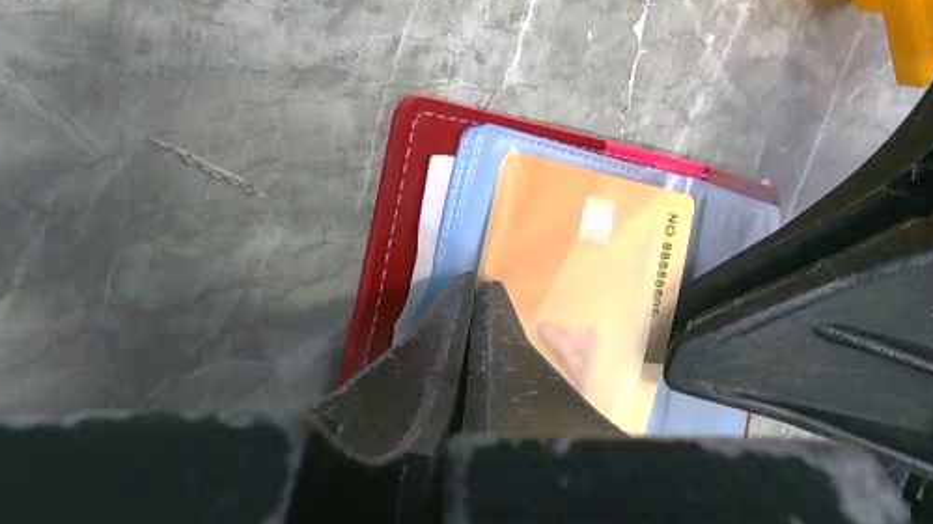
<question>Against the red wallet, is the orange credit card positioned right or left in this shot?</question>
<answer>right</answer>
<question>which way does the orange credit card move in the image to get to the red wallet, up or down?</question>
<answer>up</answer>
